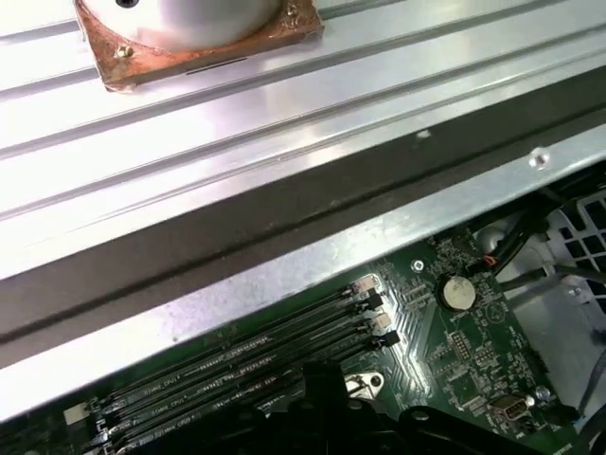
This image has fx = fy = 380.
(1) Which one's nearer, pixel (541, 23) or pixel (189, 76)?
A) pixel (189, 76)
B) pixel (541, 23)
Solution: A)
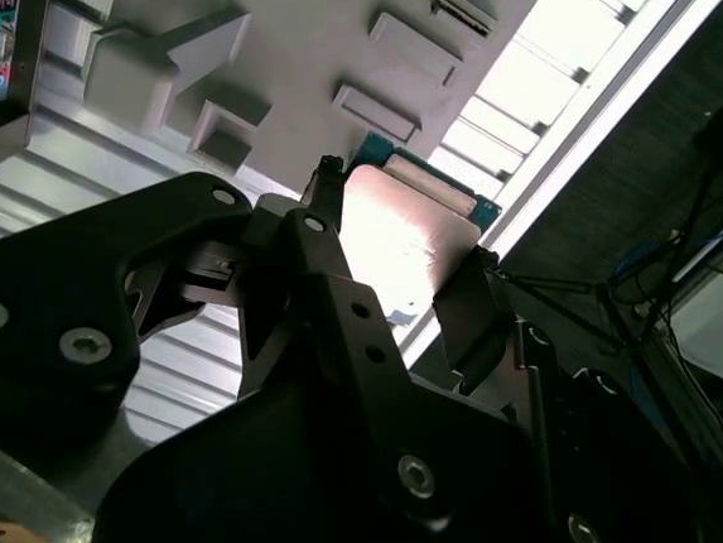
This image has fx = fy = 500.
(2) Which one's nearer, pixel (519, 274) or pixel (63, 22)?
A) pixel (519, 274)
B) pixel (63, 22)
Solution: B)
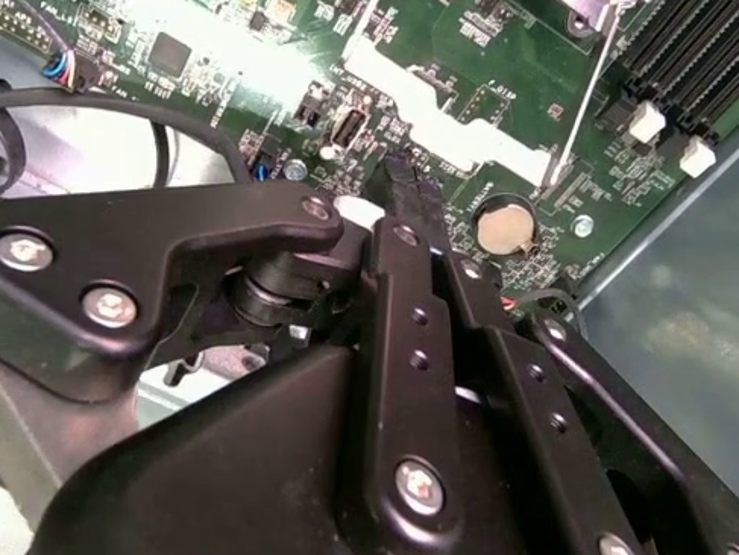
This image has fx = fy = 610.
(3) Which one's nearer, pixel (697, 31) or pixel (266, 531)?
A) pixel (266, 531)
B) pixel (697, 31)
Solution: A)
